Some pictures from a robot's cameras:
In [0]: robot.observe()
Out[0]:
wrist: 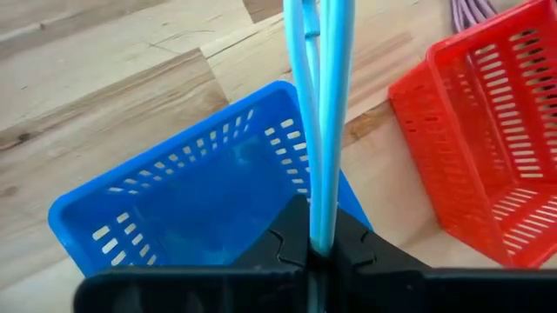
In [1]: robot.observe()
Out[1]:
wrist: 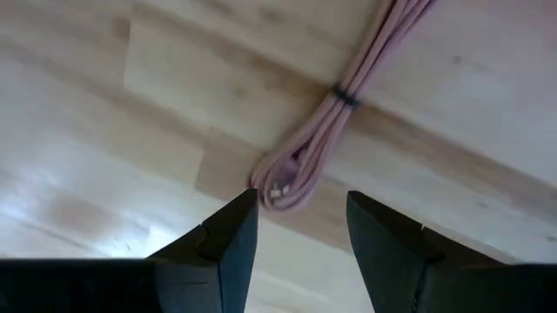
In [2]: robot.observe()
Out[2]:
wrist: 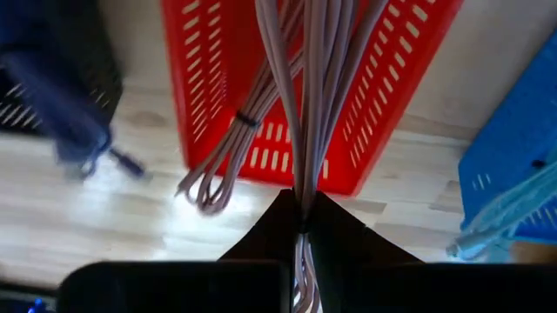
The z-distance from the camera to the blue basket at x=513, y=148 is 0.166 metres.
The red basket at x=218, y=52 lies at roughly 0.168 metres from the camera.
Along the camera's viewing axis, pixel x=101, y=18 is 0.183 metres out.
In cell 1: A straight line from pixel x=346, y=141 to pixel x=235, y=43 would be 0.069 metres long.
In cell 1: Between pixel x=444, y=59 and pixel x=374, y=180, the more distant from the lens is pixel x=374, y=180.
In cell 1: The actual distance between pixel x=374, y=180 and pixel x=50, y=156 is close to 0.189 metres.
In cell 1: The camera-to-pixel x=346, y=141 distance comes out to 0.137 metres.
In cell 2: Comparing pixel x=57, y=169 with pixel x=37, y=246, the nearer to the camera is pixel x=57, y=169.
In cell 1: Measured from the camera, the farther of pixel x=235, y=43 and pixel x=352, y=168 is pixel x=352, y=168.
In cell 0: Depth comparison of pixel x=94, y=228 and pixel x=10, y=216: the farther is pixel x=10, y=216.
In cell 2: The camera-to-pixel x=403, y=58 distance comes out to 0.138 metres.
